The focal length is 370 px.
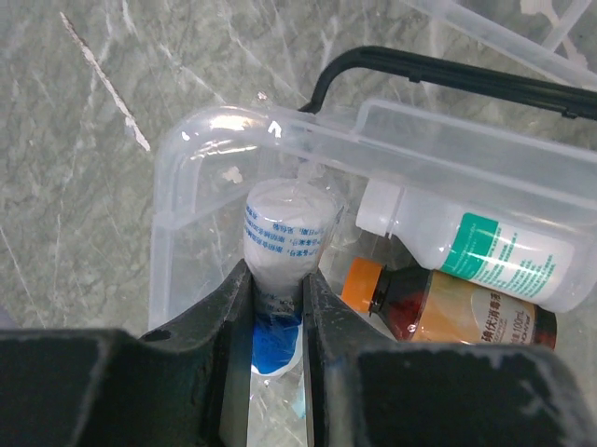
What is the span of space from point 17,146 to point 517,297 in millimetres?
367

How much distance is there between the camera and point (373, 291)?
7.37 inches

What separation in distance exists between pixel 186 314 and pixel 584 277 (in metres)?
0.151

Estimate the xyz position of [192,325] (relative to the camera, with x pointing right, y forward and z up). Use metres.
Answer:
(-0.023, 0.081, -0.022)

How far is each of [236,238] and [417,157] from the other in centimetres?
17.7

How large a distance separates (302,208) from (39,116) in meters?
0.268

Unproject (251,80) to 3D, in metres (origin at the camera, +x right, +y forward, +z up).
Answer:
(-0.027, 0.211, 0.084)

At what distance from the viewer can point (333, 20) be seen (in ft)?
0.611

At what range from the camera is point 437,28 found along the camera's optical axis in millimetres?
172

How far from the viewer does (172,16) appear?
0.215m

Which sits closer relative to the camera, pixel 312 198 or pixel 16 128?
pixel 312 198

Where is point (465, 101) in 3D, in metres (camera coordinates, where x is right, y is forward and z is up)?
(0.082, 0.179, 0.062)

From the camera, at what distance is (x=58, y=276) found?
0.332 meters

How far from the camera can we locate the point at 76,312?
0.340 metres

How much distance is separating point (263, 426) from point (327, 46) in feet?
0.949

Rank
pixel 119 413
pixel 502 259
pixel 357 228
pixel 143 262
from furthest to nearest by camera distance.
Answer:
1. pixel 143 262
2. pixel 357 228
3. pixel 502 259
4. pixel 119 413

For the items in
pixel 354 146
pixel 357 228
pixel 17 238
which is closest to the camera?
pixel 354 146

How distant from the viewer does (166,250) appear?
4.47 inches

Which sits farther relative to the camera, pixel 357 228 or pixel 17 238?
pixel 17 238

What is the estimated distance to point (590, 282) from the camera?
0.144 meters

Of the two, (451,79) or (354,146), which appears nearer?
(354,146)

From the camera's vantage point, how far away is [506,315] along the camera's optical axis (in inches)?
6.53

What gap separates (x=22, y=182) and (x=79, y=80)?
0.117 metres
